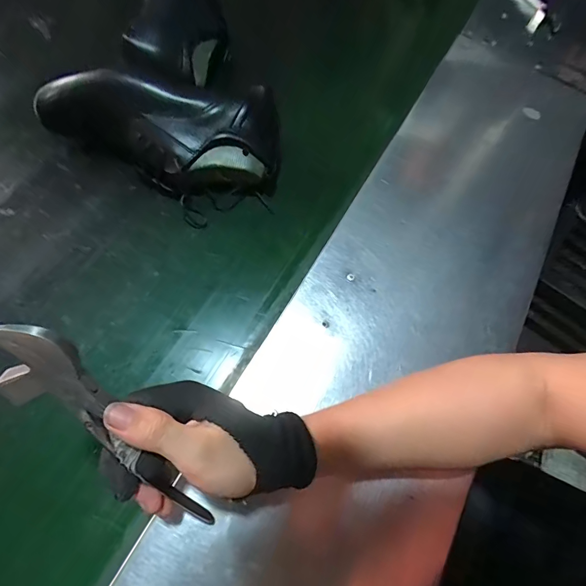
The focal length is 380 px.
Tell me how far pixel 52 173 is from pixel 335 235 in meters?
0.334

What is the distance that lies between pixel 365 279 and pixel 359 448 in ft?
0.584

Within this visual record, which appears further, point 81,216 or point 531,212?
point 531,212

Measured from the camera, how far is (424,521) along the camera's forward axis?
43.7cm

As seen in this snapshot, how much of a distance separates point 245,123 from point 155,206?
13.7 centimetres

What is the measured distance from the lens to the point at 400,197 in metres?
0.461

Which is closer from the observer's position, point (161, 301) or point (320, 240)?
point (161, 301)

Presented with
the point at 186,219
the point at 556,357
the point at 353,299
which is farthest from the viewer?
the point at 186,219

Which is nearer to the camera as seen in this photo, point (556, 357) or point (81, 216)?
point (556, 357)

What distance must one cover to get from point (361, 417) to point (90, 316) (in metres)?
0.280

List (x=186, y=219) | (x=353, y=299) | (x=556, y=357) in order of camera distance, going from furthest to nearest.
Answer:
(x=186, y=219)
(x=353, y=299)
(x=556, y=357)

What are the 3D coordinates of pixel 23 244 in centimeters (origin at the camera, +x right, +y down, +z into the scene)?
(-28.6, -5.2, 40.4)

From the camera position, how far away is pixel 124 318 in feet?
1.265

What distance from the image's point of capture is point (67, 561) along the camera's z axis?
0.327 metres

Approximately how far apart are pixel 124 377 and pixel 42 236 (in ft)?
0.617

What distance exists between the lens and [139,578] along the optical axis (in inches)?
11.05

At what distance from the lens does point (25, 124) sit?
1.519ft

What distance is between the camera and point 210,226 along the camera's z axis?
1.419 feet

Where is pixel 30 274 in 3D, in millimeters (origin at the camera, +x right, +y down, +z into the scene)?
(-268, -19, 391)

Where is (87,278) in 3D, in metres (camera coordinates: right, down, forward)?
(-0.214, -0.016, 0.398)

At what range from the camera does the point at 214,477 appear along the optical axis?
22.3 centimetres

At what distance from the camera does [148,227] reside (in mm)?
426

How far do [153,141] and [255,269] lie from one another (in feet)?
0.564
